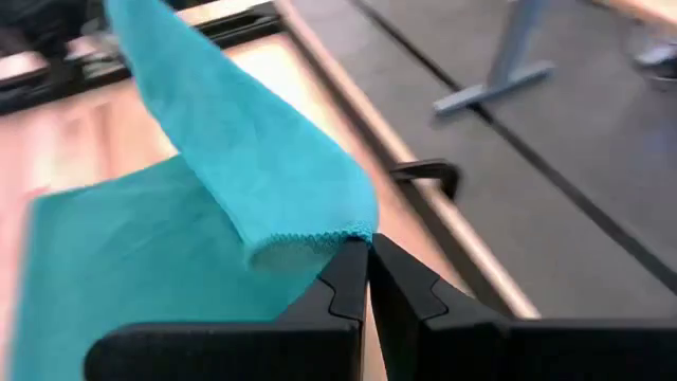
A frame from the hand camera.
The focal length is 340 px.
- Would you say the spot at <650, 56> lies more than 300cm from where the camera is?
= No
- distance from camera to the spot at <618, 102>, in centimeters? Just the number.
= 163.3
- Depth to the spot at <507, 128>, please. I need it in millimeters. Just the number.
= 1562
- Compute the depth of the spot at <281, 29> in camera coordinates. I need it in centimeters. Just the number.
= 67.2
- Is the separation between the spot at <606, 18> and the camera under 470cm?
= Yes
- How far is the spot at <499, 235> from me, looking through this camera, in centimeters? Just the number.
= 125.9
